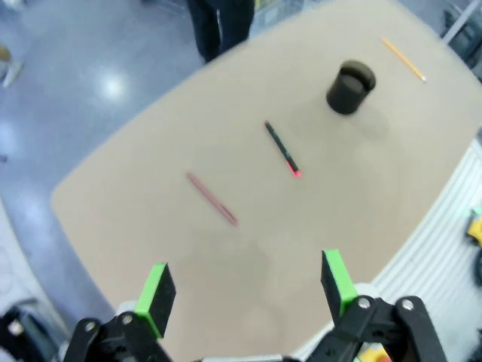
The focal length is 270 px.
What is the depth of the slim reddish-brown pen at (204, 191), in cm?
53.6
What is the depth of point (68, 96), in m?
1.63
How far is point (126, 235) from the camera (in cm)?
51.1
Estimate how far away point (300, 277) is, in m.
0.50
